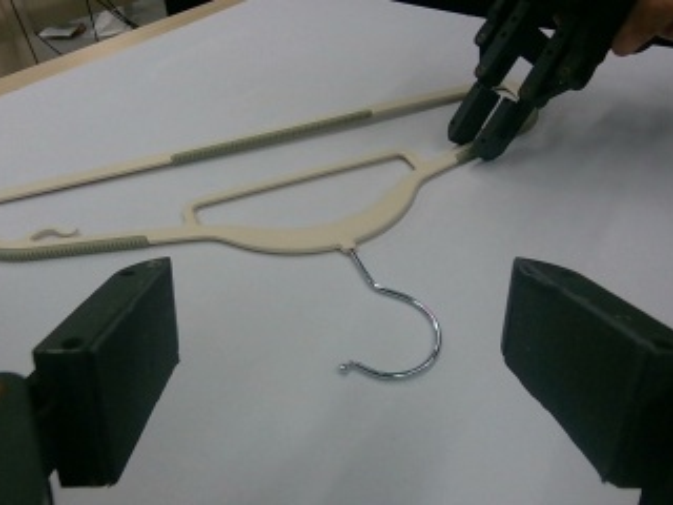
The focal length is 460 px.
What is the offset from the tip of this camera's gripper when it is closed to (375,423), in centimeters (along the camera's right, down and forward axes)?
(1.4, 6.1, 6.9)

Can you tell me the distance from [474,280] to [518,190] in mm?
91

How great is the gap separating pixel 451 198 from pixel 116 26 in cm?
172.5

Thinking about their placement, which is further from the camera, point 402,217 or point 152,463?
point 402,217

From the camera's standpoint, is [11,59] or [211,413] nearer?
[211,413]

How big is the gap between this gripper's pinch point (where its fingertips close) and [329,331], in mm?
104

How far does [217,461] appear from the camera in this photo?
0.554 ft

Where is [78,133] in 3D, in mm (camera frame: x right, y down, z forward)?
(-195, -90, 330)

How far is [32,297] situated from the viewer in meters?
0.22

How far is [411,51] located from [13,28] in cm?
138.9

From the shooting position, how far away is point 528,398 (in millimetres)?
195

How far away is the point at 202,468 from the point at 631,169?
0.32 metres

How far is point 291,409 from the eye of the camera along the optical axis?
0.610 ft

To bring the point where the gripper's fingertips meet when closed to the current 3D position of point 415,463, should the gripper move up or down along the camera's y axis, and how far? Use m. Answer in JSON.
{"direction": "down", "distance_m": 0.072}

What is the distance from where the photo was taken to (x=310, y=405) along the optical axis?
18.7 centimetres

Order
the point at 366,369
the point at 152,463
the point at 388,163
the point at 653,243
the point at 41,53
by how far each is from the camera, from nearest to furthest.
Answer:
the point at 152,463 < the point at 366,369 < the point at 653,243 < the point at 388,163 < the point at 41,53

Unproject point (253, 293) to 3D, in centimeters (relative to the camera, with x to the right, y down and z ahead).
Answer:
(-4.2, 2.1, 22.9)

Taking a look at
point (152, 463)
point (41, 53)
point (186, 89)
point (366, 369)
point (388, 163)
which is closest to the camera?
point (152, 463)

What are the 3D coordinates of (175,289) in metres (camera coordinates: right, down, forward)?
(-0.083, 0.019, 0.229)

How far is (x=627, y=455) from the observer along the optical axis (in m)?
0.07

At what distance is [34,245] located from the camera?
0.24 meters

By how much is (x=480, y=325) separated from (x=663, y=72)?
1.205 feet

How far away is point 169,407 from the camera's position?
0.602ft

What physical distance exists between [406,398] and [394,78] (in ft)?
1.00

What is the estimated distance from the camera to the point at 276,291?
0.754ft

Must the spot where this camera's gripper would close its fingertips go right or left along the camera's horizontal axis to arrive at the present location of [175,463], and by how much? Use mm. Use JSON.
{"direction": "left", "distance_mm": 62}
